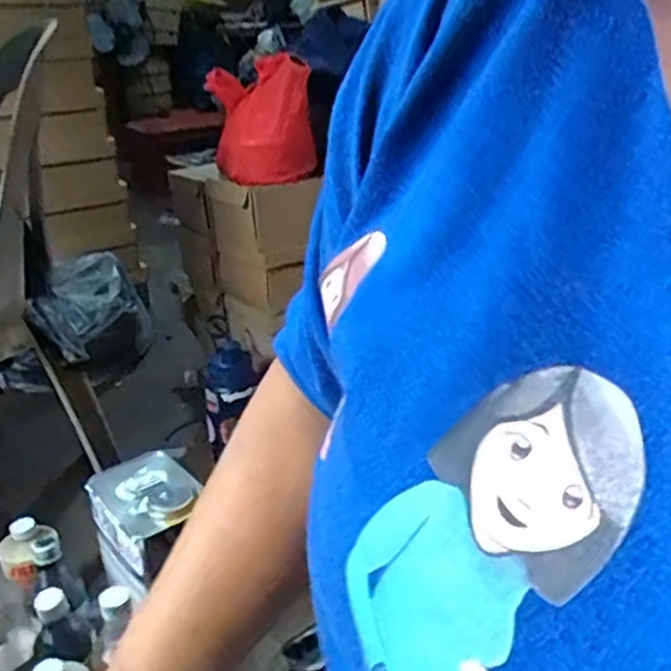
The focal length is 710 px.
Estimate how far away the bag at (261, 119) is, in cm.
110.9
